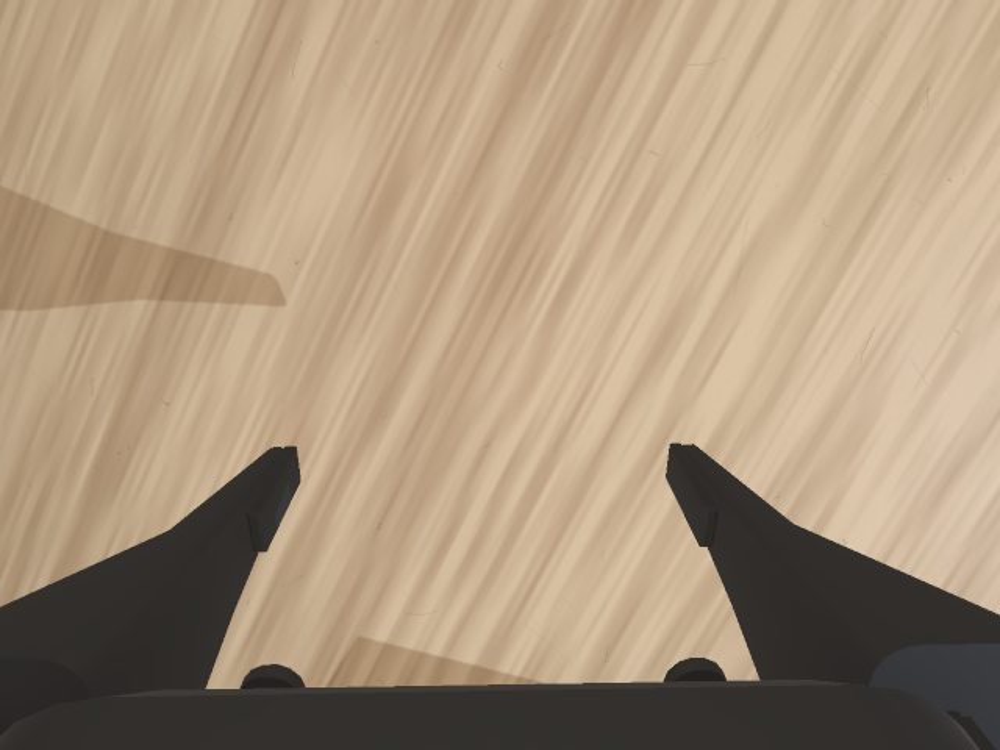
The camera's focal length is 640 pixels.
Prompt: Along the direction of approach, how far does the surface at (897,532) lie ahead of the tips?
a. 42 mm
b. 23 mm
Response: a

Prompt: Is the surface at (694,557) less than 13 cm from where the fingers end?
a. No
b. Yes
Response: b

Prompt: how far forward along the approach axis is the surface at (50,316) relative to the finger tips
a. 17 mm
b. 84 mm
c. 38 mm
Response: b

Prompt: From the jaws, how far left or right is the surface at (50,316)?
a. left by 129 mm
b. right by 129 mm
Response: a

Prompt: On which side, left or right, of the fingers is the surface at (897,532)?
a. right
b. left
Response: a

